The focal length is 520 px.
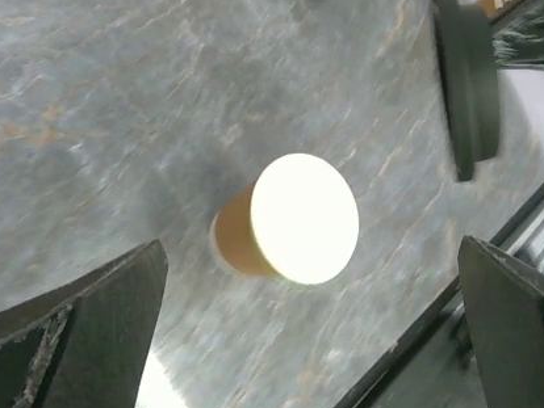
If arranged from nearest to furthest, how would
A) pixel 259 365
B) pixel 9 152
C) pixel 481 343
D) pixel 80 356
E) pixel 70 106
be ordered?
1. pixel 80 356
2. pixel 481 343
3. pixel 9 152
4. pixel 70 106
5. pixel 259 365

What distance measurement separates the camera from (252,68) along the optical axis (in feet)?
1.551

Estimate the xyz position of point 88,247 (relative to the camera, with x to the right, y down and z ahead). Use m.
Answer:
(-0.124, 0.029, 0.364)

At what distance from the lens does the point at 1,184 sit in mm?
343

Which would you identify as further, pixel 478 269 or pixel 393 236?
pixel 393 236

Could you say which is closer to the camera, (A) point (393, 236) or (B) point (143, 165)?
(B) point (143, 165)

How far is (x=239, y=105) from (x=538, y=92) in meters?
0.524

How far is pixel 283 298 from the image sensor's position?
439mm

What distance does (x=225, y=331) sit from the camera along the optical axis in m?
0.404

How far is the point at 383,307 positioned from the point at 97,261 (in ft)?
0.886

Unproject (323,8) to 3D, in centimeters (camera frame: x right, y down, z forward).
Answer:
(5.6, -21.0, 54.2)

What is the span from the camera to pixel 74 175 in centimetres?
36.9

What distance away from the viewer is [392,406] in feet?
1.563

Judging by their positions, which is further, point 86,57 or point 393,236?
point 393,236

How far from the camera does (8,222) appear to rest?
341 millimetres

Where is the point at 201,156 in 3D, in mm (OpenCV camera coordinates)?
(-56, -39, 425)

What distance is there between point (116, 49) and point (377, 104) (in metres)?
0.281

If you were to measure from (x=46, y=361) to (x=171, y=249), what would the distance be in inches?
12.16

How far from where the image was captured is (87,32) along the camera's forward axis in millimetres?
395

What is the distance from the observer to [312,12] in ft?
1.745

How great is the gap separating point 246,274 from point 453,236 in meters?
0.279

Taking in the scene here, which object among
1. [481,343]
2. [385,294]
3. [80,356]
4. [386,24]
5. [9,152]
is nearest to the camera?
[80,356]

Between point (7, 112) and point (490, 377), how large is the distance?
1.121ft
